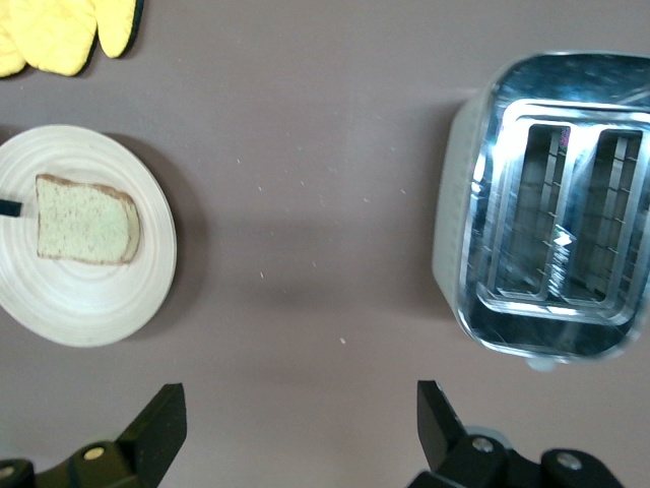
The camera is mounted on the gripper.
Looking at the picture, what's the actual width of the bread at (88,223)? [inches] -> 5.7 inches.
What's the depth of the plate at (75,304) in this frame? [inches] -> 22.7 inches.
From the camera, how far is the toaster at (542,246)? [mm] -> 325 millimetres.
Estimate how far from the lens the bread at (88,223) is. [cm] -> 53.2 centimetres.
